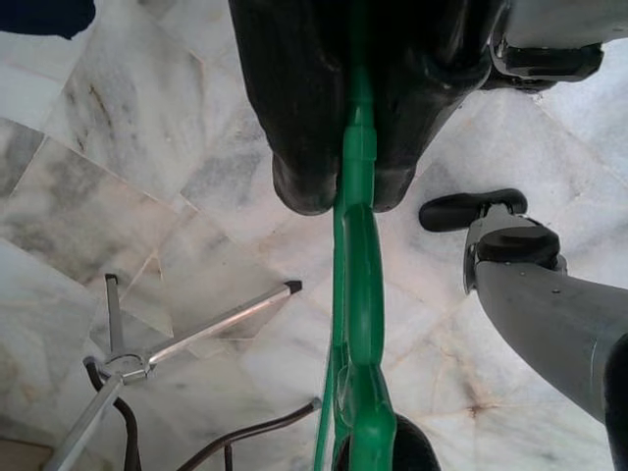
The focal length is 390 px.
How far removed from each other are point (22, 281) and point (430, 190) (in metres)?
0.980

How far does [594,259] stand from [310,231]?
533mm

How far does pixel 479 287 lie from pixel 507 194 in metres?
0.302

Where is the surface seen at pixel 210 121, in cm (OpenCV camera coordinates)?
(-20.0, -23.7, 75.4)

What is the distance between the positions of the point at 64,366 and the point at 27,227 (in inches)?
15.00

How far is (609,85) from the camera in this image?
0.626 m

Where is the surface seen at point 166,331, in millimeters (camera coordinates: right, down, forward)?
(-353, 208, 933)

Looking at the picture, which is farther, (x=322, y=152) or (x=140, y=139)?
(x=140, y=139)

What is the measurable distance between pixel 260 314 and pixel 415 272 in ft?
1.148

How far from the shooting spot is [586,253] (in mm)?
717

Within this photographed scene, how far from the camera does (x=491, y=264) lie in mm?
401

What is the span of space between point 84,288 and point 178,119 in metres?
0.483

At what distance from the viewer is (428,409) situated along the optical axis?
2.918 ft

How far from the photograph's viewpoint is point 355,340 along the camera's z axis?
60 millimetres

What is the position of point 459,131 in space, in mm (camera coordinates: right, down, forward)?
(253, -195, 679)

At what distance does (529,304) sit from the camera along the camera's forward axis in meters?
0.284

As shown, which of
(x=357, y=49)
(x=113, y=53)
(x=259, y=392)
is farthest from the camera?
(x=259, y=392)

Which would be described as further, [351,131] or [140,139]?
[140,139]

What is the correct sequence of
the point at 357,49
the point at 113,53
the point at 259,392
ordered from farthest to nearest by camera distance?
the point at 259,392 → the point at 113,53 → the point at 357,49

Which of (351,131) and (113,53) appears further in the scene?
(113,53)

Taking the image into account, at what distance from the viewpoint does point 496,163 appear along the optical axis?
0.687 m

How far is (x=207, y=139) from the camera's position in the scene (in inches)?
30.15

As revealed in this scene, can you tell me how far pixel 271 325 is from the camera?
0.879m
